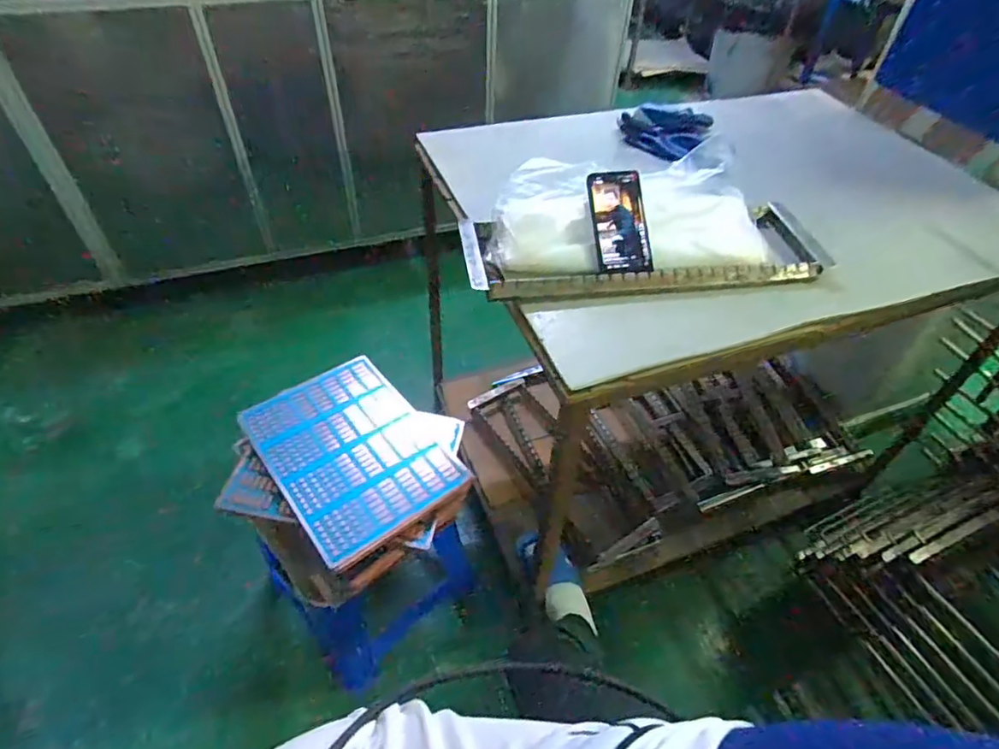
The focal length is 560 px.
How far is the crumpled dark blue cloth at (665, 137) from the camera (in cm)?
119.7
